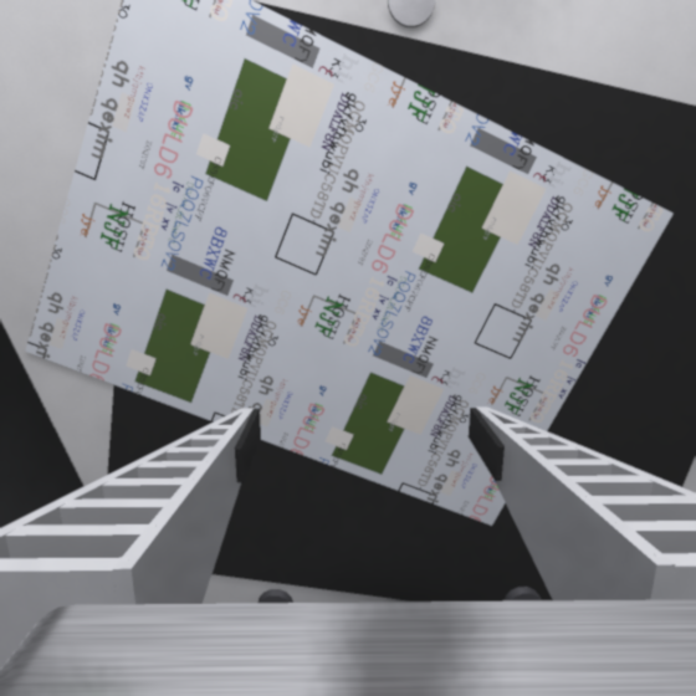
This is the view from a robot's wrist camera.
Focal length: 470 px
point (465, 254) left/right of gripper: right
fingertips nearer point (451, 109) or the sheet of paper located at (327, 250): the sheet of paper located at (327, 250)
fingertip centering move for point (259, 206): left 5 centimetres and up 8 centimetres
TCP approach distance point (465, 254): 11 centimetres
